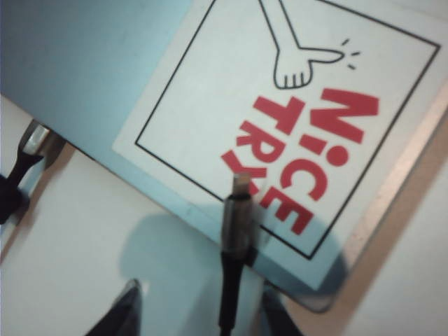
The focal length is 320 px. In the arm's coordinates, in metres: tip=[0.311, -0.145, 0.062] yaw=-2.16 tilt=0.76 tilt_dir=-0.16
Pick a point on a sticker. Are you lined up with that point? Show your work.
Sticker: pixel (293, 119)
Spot straight below the gripper: (215, 288)
Gap right in the picture ≈ 0.026 m
Gap up in the picture ≈ 0.056 m
Picture right, in the arm's axes = (cos(yaw), sin(yaw)) = (cos(-2.16), sin(-2.16)) = (-0.556, -0.831)
Picture up, in the arm's axes = (-sin(yaw), cos(yaw)) = (0.831, -0.556)
Move = gap right × picture right + gap up × picture up = 0.026 × (-0.556, -0.831) + 0.056 × (0.831, -0.556) = (0.032, -0.053) m
New position = tip + move = (0.311, -0.145) + (0.032, -0.053) = (0.343, -0.198) m
Distance to move = √(0.032² + (-0.053)²) = 0.062 m
Lined up (within 0.02 m)? 0.062 ≥ 0.02, so no
